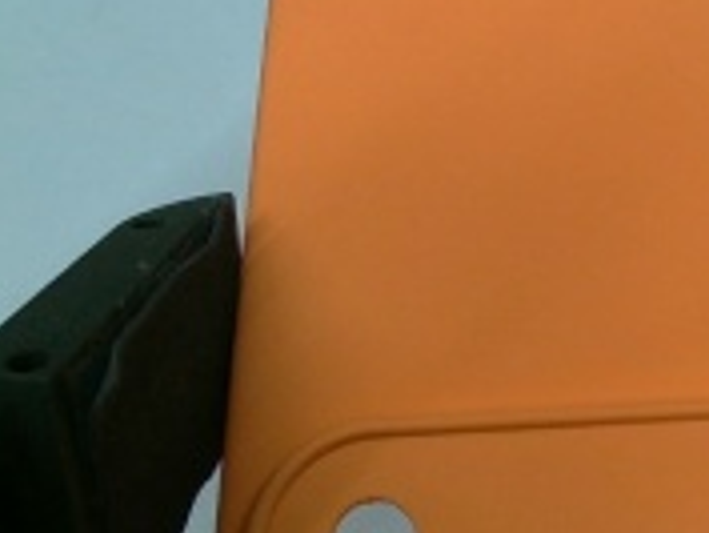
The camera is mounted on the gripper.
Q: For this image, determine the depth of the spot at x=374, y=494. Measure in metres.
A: 0.079 m
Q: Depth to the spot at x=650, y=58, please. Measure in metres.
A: 0.097 m
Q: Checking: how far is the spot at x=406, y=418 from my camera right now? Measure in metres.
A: 0.082 m
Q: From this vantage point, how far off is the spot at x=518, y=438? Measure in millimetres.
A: 79 mm
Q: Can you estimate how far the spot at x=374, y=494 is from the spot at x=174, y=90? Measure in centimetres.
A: 20.2 cm
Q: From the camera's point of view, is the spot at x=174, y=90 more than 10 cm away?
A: yes
